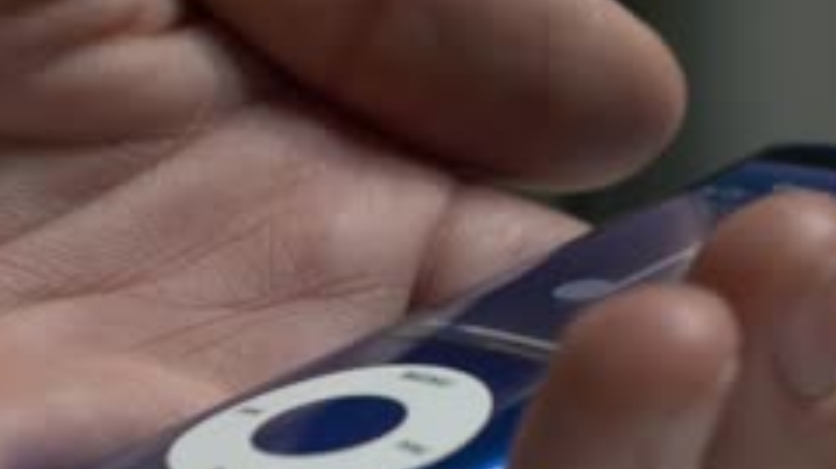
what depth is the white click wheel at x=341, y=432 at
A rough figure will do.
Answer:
Roughly 0.31 metres.
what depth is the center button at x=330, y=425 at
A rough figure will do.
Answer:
Estimated at 0.31 metres.
